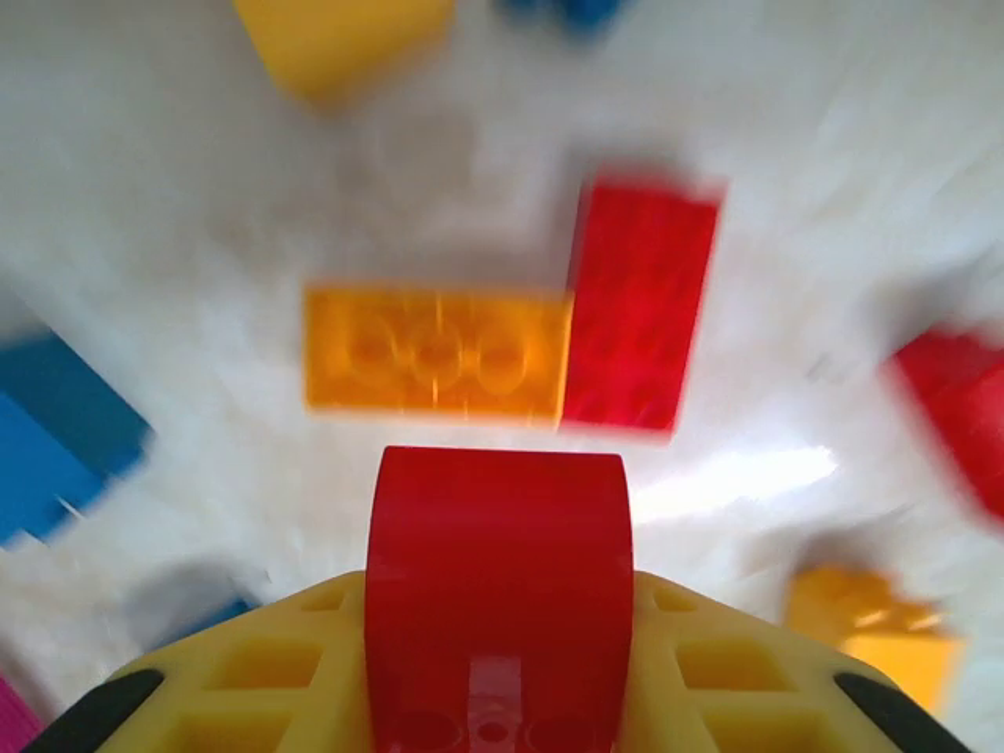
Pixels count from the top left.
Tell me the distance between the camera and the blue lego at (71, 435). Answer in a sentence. Along the camera's viewing axis, the blue lego at (71, 435) is 14.7 centimetres out.
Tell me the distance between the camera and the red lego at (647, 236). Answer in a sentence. Along the camera's viewing axis, the red lego at (647, 236) is 14.8 centimetres out.
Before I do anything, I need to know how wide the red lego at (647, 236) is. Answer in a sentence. To grasp the red lego at (647, 236), the gripper must open about 3.1 centimetres.
